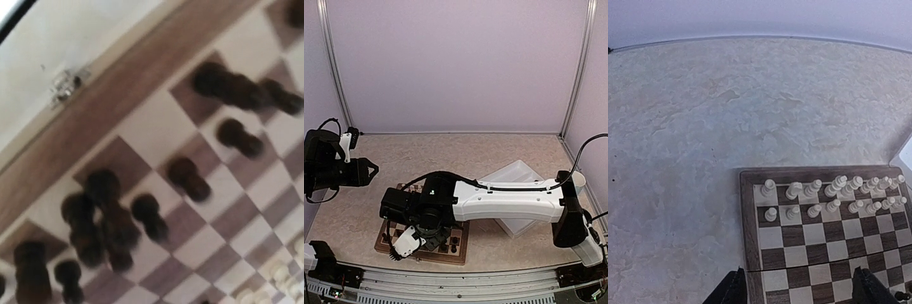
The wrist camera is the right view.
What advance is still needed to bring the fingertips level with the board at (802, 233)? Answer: 184mm
